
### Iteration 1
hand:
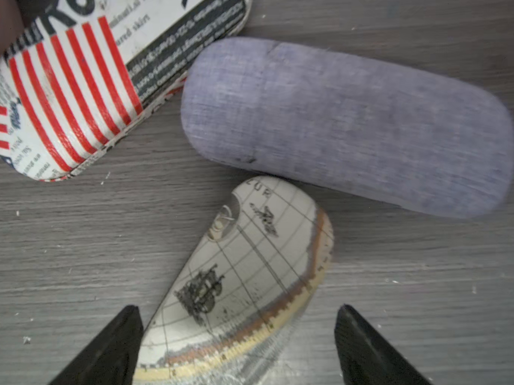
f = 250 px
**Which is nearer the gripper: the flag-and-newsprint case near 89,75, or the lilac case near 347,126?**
the lilac case


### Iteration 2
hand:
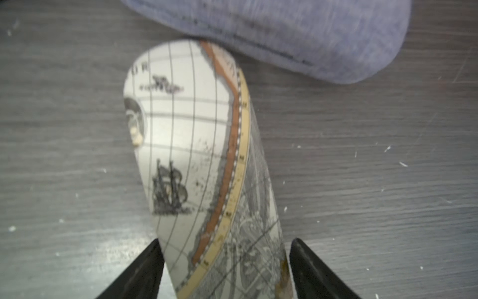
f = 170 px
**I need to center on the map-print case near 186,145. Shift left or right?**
left

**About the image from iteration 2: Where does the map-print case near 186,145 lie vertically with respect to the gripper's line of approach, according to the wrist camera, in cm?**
6.1 centimeters up


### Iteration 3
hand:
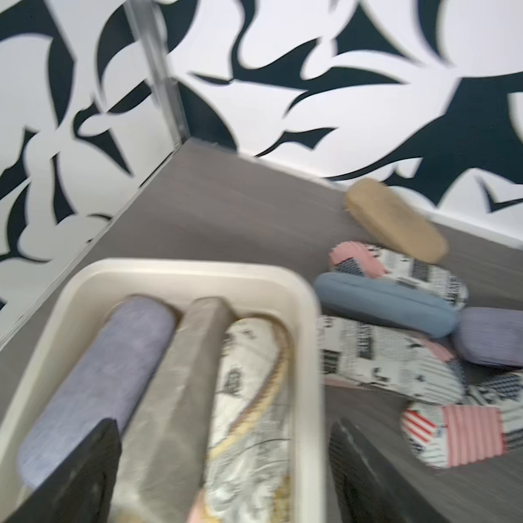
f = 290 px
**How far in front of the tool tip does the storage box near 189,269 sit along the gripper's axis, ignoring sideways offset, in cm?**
17.7 centimeters

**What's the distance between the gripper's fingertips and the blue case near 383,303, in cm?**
30.6 centimeters

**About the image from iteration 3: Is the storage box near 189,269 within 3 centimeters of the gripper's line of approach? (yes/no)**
no

